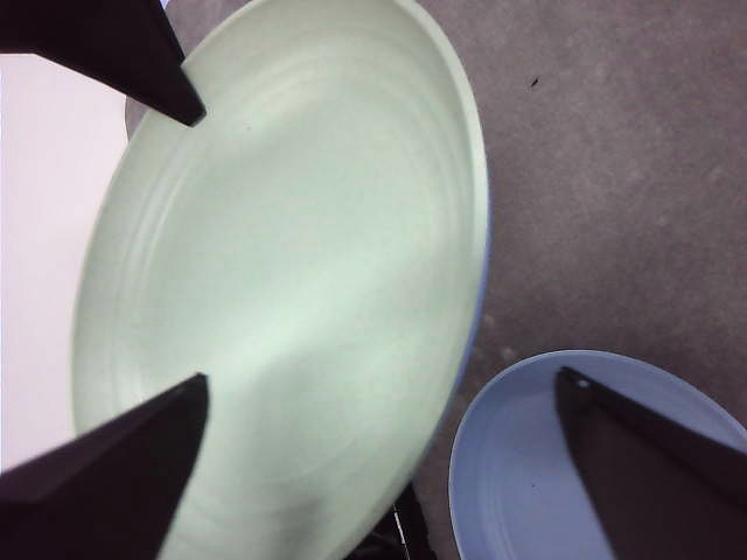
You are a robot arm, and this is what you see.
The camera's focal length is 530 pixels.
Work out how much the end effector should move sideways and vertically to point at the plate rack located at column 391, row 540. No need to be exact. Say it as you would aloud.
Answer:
right by one centimetre; down by twenty-five centimetres
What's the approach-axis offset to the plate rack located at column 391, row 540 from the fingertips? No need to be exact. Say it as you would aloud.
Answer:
nineteen centimetres
